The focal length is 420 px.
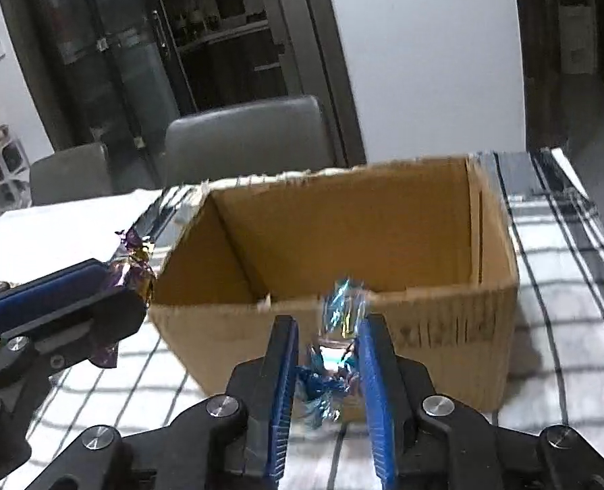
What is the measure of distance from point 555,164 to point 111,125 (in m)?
1.918

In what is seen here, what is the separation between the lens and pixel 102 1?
1.435 m

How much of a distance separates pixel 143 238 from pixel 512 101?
1.227m

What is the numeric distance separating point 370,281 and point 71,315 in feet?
1.043

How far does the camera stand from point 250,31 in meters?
3.121

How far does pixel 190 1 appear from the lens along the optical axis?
11.162 ft

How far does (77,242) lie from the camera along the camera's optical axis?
2.431 ft

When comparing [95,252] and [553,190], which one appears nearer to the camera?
[553,190]

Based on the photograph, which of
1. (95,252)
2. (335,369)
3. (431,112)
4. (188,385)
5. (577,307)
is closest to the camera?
(335,369)

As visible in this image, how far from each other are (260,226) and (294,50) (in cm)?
137.1

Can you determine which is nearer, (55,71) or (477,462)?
(477,462)

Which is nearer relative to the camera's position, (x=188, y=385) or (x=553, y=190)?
(x=188, y=385)

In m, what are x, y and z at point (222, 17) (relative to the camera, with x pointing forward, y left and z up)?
(3.478, 0.789, 2.144)

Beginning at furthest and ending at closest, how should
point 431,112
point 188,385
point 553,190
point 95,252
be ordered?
point 431,112, point 95,252, point 553,190, point 188,385

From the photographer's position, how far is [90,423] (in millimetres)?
376

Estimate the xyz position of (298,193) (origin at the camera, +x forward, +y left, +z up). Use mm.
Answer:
(353, 3, 44)

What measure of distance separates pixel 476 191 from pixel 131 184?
6.704 ft

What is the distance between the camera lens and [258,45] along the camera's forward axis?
10.516ft

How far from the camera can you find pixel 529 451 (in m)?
0.066

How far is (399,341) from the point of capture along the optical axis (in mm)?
231

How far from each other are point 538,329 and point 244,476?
0.347 m

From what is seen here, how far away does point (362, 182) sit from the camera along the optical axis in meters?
0.335

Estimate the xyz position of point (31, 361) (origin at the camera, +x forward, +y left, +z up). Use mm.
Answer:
(99, 79, -35)
